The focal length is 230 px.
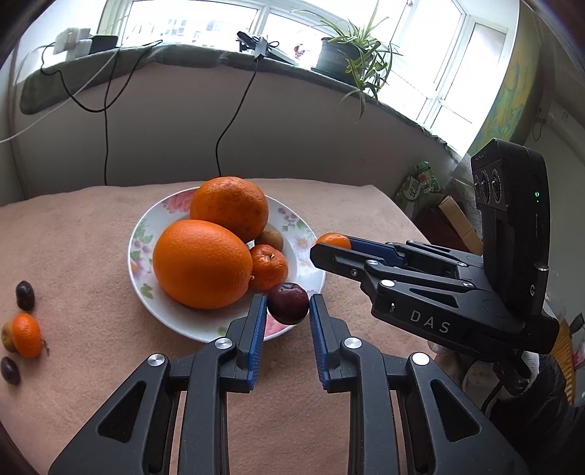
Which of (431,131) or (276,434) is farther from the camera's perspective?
(431,131)

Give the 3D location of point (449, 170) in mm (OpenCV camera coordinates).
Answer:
(804, -363, 863)

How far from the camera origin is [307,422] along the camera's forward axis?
127mm

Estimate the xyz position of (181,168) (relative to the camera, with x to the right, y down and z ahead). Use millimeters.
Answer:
(-213, -149, 396)

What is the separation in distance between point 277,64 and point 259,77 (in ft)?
0.146

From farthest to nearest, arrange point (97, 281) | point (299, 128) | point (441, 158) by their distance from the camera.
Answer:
point (441, 158)
point (299, 128)
point (97, 281)

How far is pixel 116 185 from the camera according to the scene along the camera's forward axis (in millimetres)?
344

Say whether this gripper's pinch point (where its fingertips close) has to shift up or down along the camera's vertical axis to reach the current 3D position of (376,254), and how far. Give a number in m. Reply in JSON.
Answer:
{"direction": "up", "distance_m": 0.026}

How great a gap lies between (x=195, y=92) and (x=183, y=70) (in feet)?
0.162

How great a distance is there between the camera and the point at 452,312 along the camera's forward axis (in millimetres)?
75

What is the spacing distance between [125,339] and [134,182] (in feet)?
1.166

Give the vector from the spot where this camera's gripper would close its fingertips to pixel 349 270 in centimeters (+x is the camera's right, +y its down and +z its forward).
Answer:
(3.9, -1.7, 0.7)

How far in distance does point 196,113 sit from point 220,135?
6.8cm

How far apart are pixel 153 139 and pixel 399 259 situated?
424 millimetres

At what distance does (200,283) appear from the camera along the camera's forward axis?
13.6 centimetres

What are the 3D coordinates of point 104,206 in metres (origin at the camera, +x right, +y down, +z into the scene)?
(-0.226, -0.045, 0.205)

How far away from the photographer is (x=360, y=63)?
33.8 cm

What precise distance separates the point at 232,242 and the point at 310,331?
0.104 metres

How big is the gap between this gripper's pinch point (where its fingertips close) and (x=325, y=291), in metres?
0.105

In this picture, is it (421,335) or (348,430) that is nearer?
(421,335)

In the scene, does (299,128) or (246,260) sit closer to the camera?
(246,260)

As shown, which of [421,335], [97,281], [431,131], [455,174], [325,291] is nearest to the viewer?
[421,335]

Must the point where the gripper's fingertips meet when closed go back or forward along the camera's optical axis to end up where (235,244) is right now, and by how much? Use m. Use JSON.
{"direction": "forward", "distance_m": 0.023}

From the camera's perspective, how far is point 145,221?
0.178 metres

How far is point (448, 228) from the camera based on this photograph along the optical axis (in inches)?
26.28

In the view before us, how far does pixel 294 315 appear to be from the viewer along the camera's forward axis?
11.9cm

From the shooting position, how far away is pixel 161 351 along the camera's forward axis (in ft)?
0.445
